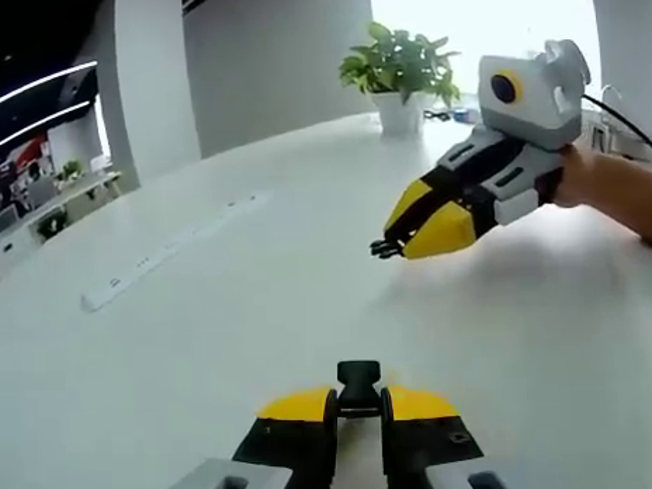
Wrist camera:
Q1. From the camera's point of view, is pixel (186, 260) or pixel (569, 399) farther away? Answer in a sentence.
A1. That's pixel (186, 260).

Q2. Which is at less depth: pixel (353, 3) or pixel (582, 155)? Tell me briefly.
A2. Should be pixel (582, 155).

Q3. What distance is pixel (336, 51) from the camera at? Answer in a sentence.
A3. It's 83.7 inches away.

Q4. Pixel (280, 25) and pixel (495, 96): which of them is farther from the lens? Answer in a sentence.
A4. My answer is pixel (280, 25).

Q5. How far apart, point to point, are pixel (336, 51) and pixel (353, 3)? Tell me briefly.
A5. Around 18.4 inches.

